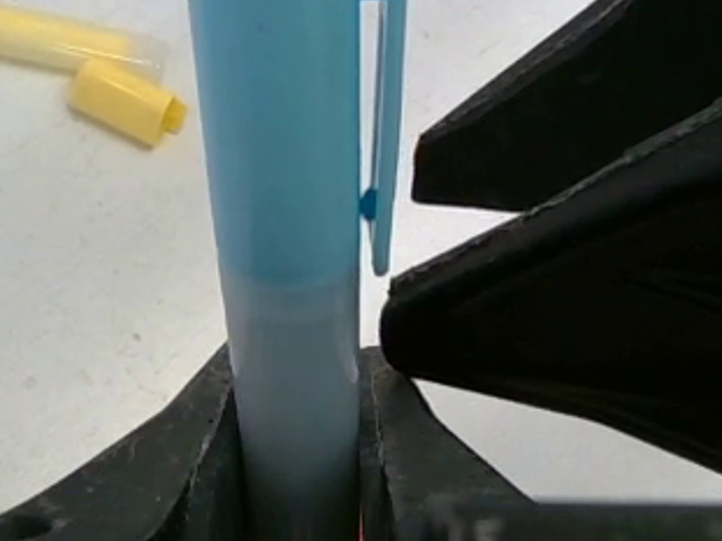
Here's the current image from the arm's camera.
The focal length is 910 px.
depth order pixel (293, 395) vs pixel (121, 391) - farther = Pixel (121, 391).
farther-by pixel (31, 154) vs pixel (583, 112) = 223 mm.
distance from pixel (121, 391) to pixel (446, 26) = 255 mm.
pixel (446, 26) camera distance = 468 mm.
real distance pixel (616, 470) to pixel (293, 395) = 307 mm.
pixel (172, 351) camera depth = 342 mm.
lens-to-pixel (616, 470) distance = 376 mm.
